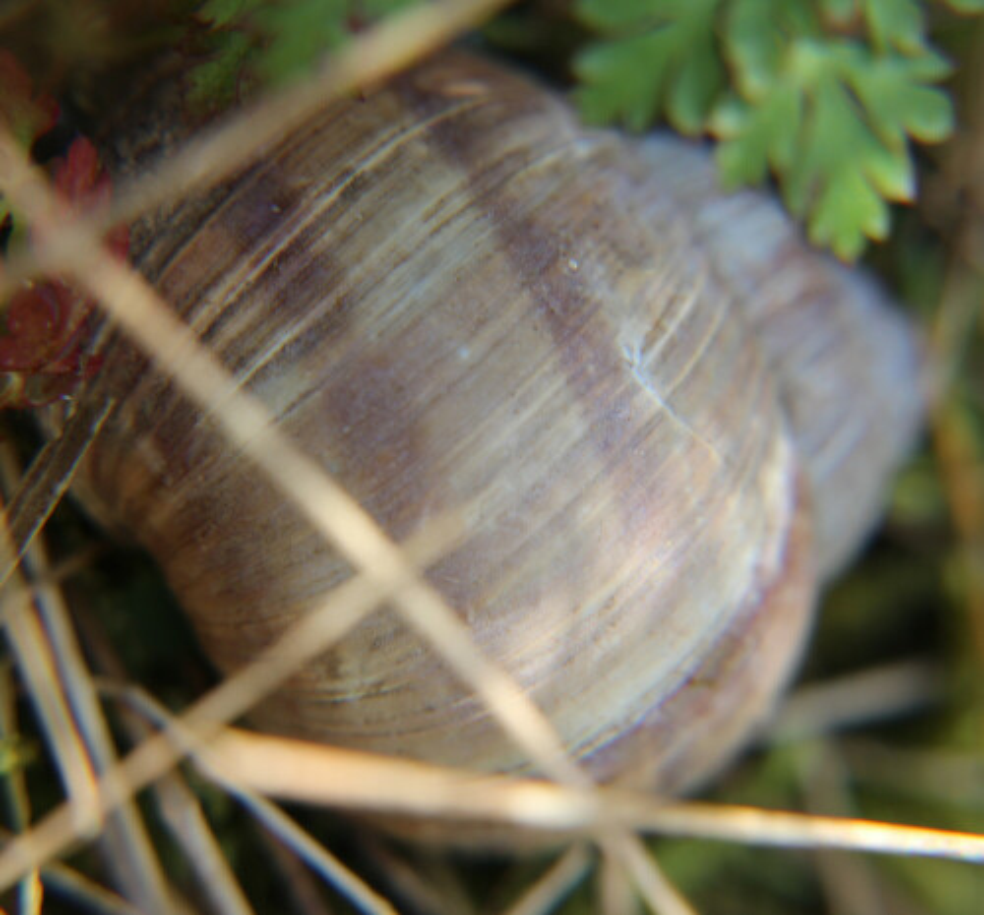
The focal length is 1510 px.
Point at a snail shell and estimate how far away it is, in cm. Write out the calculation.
Pixel: (512, 412)
Edge pixels: (140, 258), (849, 548)
Size in pixels = √((849 - 140)² + (548 - 258)²) = 766 px
Real size ≈ 3.5 cm
Distance = focal length · real size / size in pixels = 1510 · 3.5 / 766 = 6.9 cm
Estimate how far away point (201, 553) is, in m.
0.070
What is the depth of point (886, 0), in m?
0.076
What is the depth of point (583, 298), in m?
0.068
